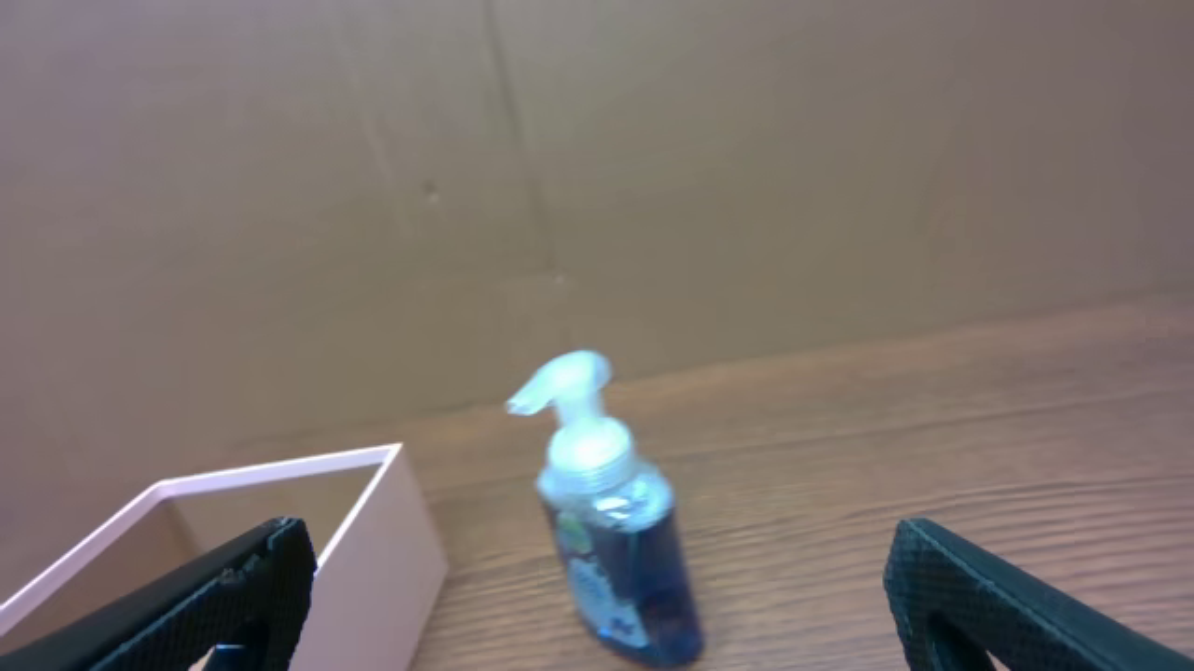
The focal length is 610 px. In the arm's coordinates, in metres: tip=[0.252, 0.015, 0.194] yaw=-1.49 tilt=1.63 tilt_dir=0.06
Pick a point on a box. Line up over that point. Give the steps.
Box: at (387, 599)
Going straight down, the gripper lands: below the picture
Gap right in the picture ≈ -0.155 m
Gap up in the picture ≈ 0.184 m
Picture right, in the arm's axes = (cos(yaw), sin(yaw)) = (cos(-1.49), sin(-1.49)) = (0.081, -0.997)
Picture up, in the arm's axes = (-sin(yaw), cos(yaw)) = (0.997, 0.081)
Move = gap right × picture right + gap up × picture up = -0.155 × (0.081, -0.997) + 0.184 × (0.997, 0.081) = (0.171, 0.169) m
Goal = tip + move = (0.252, 0.015) + (0.171, 0.169) = (0.423, 0.184) m
Length of the move = √(0.171² + 0.169²) = 0.240 m
Already lined up (within 0.02 m)? 0.240 ≥ 0.02, so no
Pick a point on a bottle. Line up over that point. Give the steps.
Bottle: at (603, 487)
Going straight down, the gripper lands: below the picture
Gap right in the picture ≈ -0.017 m
Gap up in the picture ≈ 0.160 m
Picture right, in the arm's axes = (cos(yaw), sin(yaw)) = (cos(-1.49), sin(-1.49)) = (0.081, -0.997)
Picture up, in the arm's axes = (-sin(yaw), cos(yaw)) = (0.997, 0.081)
Move = gap right × picture right + gap up × picture up = -0.017 × (0.081, -0.997) + 0.160 × (0.997, 0.081) = (0.158, 0.030) m
Goal = tip + move = (0.252, 0.015) + (0.158, 0.030) = (0.410, 0.045) m
Length of the move = √(0.158² + 0.030²) = 0.161 m
Already lined up (within 0.02 m)? 0.161 ≥ 0.02, so no
